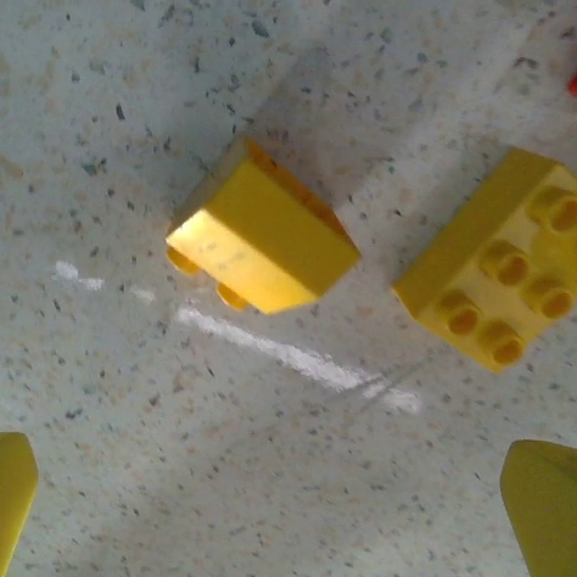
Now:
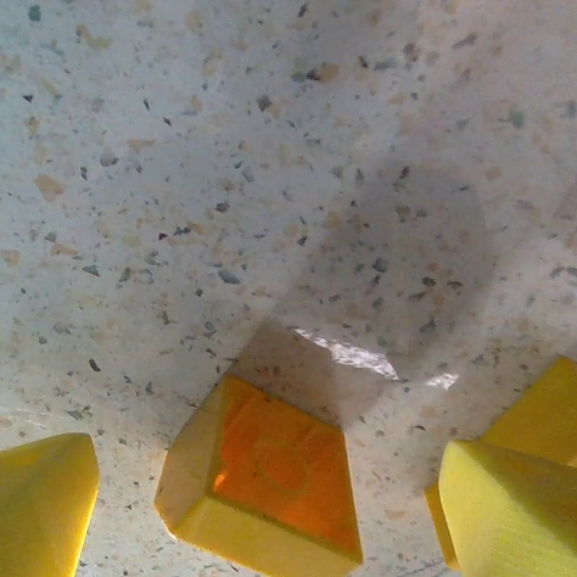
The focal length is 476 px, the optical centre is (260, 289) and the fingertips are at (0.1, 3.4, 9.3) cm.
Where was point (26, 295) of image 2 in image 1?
[69, 22]
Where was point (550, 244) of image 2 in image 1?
[517, 33]
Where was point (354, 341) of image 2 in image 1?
[355, 112]
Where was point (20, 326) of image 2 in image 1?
[56, 58]
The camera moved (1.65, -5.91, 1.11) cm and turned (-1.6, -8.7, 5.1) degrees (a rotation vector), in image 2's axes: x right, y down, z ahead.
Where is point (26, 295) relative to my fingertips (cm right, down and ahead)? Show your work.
Match in image 1: (69, 22)
Lens distortion: small
Corrected for the turn = (69, 22) rotated by (1.6, 8.7, -5.1) degrees = (124, 33)
Disparity in y = 33 − 295 = -262 px
Pixels from centre = 33 − 289 = -256 px
Depth = (focal length × move down − pixels from centre × move ahead) ÷ disparity = (476 × (-5.91) − (-256) × 1.11) ÷ (-262) = (-2813.16 − (-284.16)) ÷ (-262) = -2529 ÷ (-262) = 9.7 cm
Right of the camera = (x − centre x) × depth ÷ focal length = (26 − 260) × 9.7 ÷ 476 = -4.8 cm
Down from the camera = (y − centre y) × depth ÷ focal length = (295 − 289) × 9.7 ÷ 476 = 0.1 cm
Offset = (right, down, depth) − fingertips = (-4.8, 0.1, 9.7) − (0.1, 3.4, 9.3) = (-4.9, -3.3, 0.4) cm
Between the fingers? no
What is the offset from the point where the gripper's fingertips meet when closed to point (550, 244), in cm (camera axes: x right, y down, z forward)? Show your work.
Match in image 1: (517, 33)
Lens distortion: small
Corrected for the turn = (517, 33) rotated by (1.6, 8.7, -5.1) degrees = (597, -39)
Disparity in y = -39 − 244 = -283 px
Pixels from centre = -39 − 289 = -328 px
Depth = (focal length × move down − pixels from centre × move ahead) ÷ disparity = (476 × (-5.91) − (-328) × 1.11) ÷ (-283) = (-2813.16 − (-364.08)) ÷ (-283) = -2449.08 ÷ (-283) = 8.7 cm
Right of the camera = (x − centre x) × depth ÷ focal length = (550 − 260) × 8.7 ÷ 476 = 5.3 cm
Down from the camera = (y − centre y) × depth ÷ focal length = (244 − 289) × 8.7 ÷ 476 = -0.8 cm
Offset = (right, down, depth) − fingertips = (5.3, -0.8, 8.7) − (0.1, 3.4, 9.3) = (5.2, -4.2, -0.6) cm
Between the fingers? no
